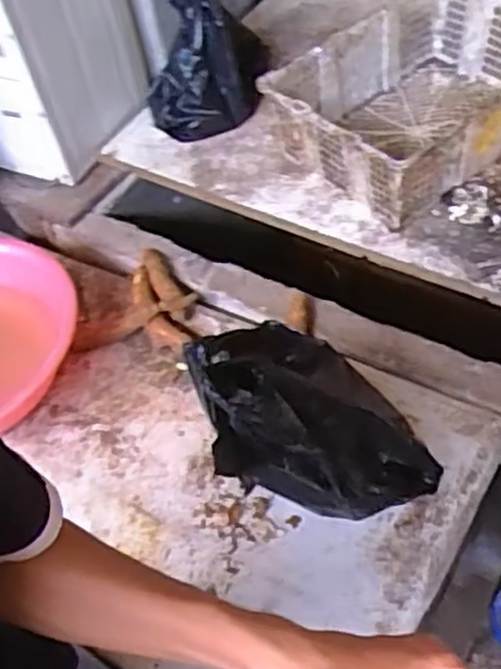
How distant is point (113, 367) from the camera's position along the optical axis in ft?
3.95

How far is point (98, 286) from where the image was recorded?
53.27 inches

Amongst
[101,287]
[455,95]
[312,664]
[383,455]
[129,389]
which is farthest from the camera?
[455,95]

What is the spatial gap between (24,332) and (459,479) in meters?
0.72

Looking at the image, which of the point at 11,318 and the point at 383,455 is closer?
the point at 383,455

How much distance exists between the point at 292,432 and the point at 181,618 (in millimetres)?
402

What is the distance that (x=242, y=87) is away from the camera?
1.41m

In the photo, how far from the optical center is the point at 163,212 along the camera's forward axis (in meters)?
1.46

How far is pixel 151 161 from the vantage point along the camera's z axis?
1.44 metres

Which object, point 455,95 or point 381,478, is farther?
point 455,95

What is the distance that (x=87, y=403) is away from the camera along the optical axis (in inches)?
46.19

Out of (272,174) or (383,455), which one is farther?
(272,174)

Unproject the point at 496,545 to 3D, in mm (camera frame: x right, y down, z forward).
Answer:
(453, 389, 1381)

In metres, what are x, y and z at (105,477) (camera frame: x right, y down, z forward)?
(-0.206, 0.204, 1.087)

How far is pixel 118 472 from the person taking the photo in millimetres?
1088

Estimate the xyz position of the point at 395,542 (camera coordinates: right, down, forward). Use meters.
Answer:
(0.185, 0.266, 0.963)

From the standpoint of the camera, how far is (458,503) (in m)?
0.98

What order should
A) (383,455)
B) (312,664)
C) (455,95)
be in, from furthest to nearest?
(455,95)
(383,455)
(312,664)

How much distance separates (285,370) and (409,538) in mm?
299

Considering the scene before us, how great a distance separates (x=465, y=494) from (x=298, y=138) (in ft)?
2.19

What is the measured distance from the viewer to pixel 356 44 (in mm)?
1354

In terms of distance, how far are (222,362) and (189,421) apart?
1.118 ft

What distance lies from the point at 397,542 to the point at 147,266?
2.050 feet
